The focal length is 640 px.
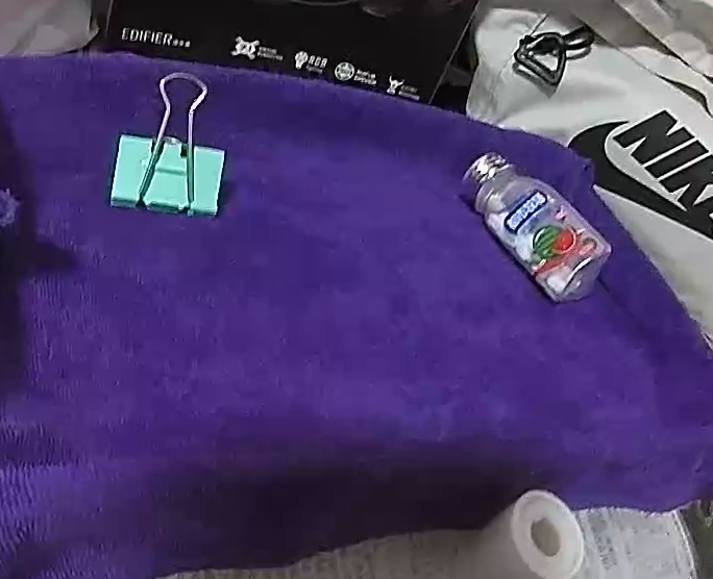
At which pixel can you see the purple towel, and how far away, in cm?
[274, 348], 21.0 cm

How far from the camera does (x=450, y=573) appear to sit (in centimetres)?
18.2

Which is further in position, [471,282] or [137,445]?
[471,282]

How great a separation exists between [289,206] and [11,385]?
5.95 inches

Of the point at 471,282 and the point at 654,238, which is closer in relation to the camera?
the point at 471,282

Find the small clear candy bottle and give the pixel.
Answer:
(540, 231)

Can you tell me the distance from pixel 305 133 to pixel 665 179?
23.1 cm

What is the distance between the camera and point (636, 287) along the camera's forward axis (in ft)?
1.08

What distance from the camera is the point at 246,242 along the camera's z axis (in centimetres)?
24.5

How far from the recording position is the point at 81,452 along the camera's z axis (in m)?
0.13

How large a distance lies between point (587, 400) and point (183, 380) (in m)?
0.18

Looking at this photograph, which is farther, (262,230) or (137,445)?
(262,230)

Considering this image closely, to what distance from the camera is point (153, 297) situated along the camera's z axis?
0.21 m

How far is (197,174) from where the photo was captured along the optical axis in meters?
0.24

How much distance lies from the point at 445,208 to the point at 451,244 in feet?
0.10

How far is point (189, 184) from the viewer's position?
0.790 feet

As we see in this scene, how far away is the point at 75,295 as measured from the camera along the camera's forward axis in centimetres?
19.3

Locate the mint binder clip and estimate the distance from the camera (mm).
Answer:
(172, 171), 239 mm

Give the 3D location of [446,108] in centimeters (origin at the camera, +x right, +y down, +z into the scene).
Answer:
(7.2, -13.5, 46.3)

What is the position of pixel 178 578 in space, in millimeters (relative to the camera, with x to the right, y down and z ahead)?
(-43, 72, 144)
